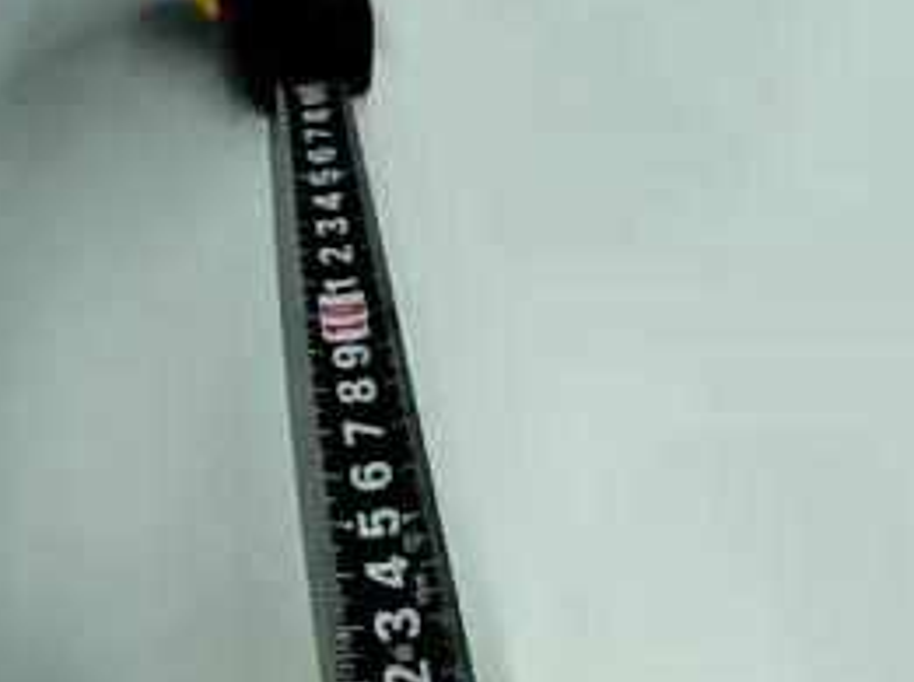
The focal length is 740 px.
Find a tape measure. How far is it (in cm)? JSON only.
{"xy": [393, 624], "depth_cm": 12.5}
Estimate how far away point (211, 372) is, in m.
0.173
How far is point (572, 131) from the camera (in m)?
0.217
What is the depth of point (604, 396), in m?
0.166
